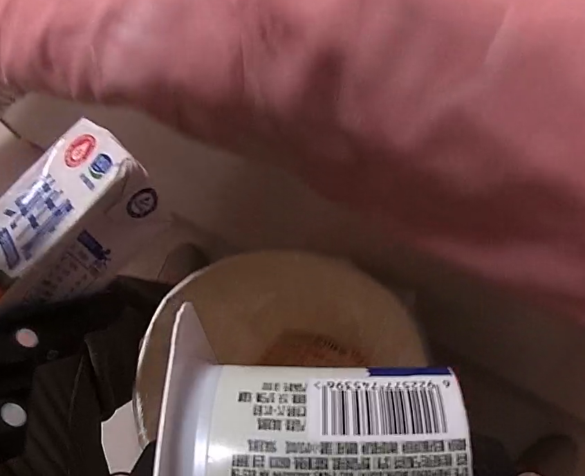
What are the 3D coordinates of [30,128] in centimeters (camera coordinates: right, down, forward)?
(-57.1, -25.8, 78.0)

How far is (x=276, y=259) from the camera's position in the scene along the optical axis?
35.9 cm

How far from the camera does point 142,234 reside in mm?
147

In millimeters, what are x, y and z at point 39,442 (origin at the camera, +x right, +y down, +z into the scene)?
(-179, 132, 230)

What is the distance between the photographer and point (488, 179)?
11.4cm

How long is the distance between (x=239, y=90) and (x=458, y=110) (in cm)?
7.0

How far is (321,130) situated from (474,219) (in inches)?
2.25

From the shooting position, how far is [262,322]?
1.577 ft

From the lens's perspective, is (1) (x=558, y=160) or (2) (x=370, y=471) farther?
(1) (x=558, y=160)

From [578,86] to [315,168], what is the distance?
0.094m

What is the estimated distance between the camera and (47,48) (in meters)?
0.173

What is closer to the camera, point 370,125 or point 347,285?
point 370,125

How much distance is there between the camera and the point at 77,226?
0.124 meters

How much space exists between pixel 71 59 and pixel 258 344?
17.05 inches

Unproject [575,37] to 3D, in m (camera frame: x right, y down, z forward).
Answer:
(0.070, -0.055, 0.083)

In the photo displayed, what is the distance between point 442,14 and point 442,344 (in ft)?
1.687

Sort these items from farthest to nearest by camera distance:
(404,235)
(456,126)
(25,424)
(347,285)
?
1. (347,285)
2. (404,235)
3. (456,126)
4. (25,424)

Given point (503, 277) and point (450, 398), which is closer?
point (450, 398)

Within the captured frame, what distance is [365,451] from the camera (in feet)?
0.230

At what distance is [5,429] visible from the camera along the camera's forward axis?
8.1cm

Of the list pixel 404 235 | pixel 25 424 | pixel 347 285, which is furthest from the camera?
pixel 347 285

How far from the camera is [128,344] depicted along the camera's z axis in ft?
1.205

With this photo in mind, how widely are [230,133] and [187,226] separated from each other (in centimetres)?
57.0
